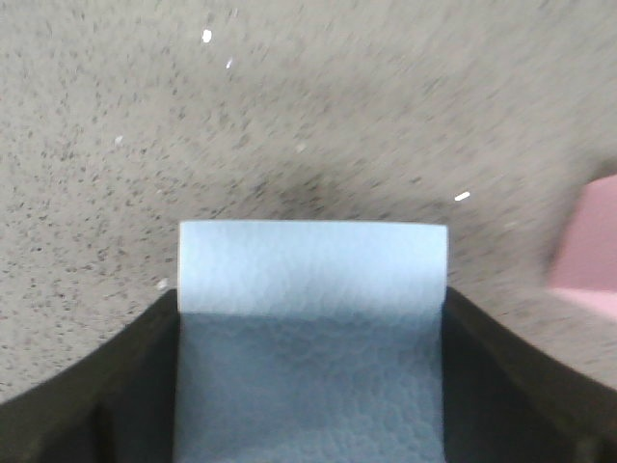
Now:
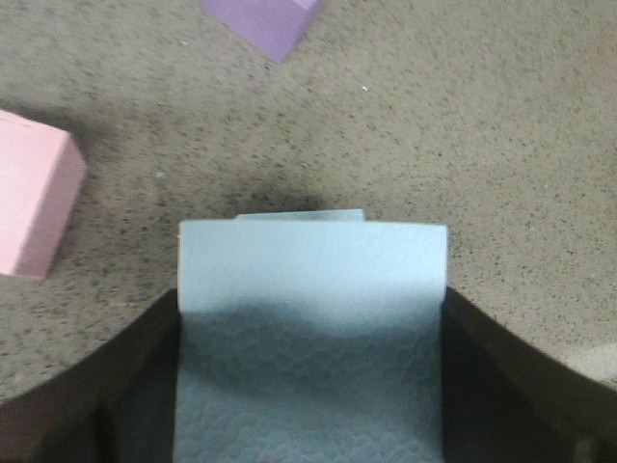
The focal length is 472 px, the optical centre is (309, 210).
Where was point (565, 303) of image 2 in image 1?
out of view
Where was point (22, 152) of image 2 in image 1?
out of view
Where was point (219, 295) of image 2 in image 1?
moved
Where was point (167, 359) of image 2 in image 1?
on the gripper
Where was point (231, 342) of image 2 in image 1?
moved
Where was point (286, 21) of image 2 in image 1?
out of view
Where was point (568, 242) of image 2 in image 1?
out of view
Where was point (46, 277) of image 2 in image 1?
out of view
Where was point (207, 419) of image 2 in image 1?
moved
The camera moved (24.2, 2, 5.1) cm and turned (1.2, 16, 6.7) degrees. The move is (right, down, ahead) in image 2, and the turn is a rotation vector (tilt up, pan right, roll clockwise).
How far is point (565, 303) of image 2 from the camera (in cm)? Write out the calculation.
Match in image 1: out of view, so can't triangulate
Estimated depth ~ 32.3 cm
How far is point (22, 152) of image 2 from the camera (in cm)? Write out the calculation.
Match in image 1: out of view, so can't triangulate
Estimated depth ~ 18.6 cm
